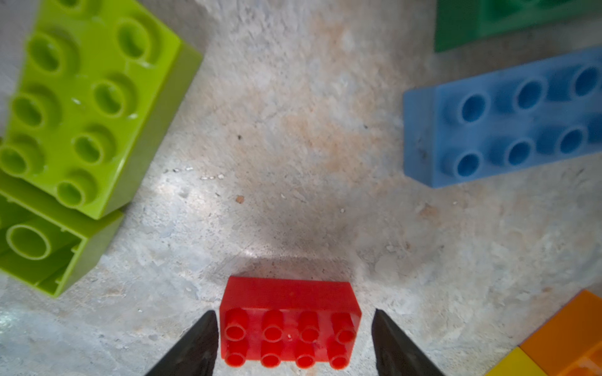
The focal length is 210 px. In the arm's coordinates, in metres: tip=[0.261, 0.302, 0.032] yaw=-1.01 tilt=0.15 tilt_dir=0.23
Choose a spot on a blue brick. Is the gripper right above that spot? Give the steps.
Blue brick: pixel (513, 119)
Where the gripper would land: (294, 318)
Gap right in the picture ≈ 0.072 m
Gap up in the picture ≈ 0.079 m
Picture right, in the arm's axes = (cos(yaw), sin(yaw)) = (cos(-1.01), sin(-1.01)) = (0.532, -0.847)
Picture up, in the arm's axes = (-sin(yaw), cos(yaw)) = (0.847, 0.532)
Move = gap right × picture right + gap up × picture up = 0.072 × (0.532, -0.847) + 0.079 × (0.847, 0.532) = (0.105, -0.019) m
New position = tip + move = (0.261, 0.302) + (0.105, -0.019) = (0.366, 0.283) m
Length of the move = √(0.105² + (-0.019)²) = 0.107 m
Lined up (within 0.02 m)? 0.107 ≥ 0.02, so no
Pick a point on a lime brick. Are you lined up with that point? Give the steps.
Lime brick: pixel (109, 69)
Where the gripper would land: (294, 318)
Gap right in the picture ≈ -0.054 m
Gap up in the picture ≈ 0.091 m
Picture right, in the arm's axes = (cos(yaw), sin(yaw)) = (cos(-1.01), sin(-1.01)) = (0.532, -0.847)
Picture up, in the arm's axes = (-sin(yaw), cos(yaw)) = (0.847, 0.532)
Move = gap right × picture right + gap up × picture up = -0.054 × (0.532, -0.847) + 0.091 × (0.847, 0.532) = (0.048, 0.094) m
New position = tip + move = (0.261, 0.302) + (0.048, 0.094) = (0.309, 0.396) m
Length of the move = √(0.048² + 0.094²) = 0.106 m
Lined up (within 0.02 m)? 0.106 ≥ 0.02, so no
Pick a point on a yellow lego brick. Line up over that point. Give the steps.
Yellow lego brick: pixel (515, 362)
Where the gripper would land: (294, 318)
Gap right in the picture ≈ 0.141 m
Gap up in the picture ≈ -0.057 m
Picture right, in the arm's axes = (cos(yaw), sin(yaw)) = (cos(-1.01), sin(-1.01)) = (0.532, -0.847)
Picture up, in the arm's axes = (-sin(yaw), cos(yaw)) = (0.847, 0.532)
Move = gap right × picture right + gap up × picture up = 0.141 × (0.532, -0.847) + (-0.057) × (0.847, 0.532) = (0.027, -0.150) m
New position = tip + move = (0.261, 0.302) + (0.027, -0.150) = (0.288, 0.152) m
Length of the move = √(0.027² + (-0.150)²) = 0.152 m
Lined up before moving (within 0.02 m)? 0.152 ≥ 0.02, so no
